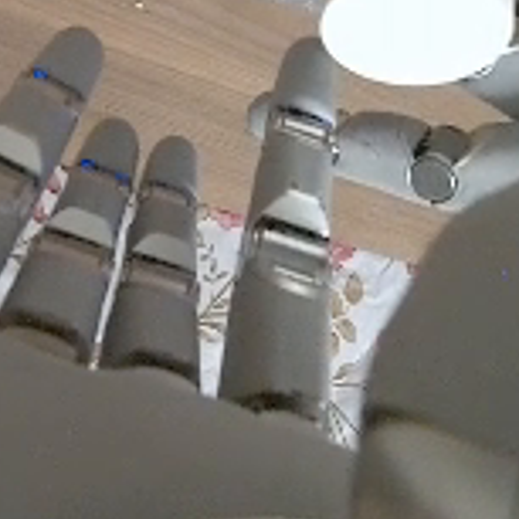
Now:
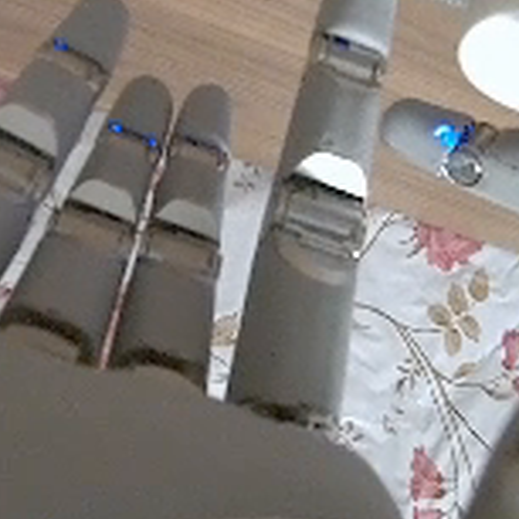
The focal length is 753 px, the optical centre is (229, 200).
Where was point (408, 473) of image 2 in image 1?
hidden
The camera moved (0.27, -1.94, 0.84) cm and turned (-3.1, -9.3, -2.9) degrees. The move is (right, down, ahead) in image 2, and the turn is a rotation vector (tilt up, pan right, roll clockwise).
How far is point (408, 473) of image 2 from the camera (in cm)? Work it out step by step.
Match in image 1: hidden, so can't triangulate
Estimated depth ≈ 56.6 cm
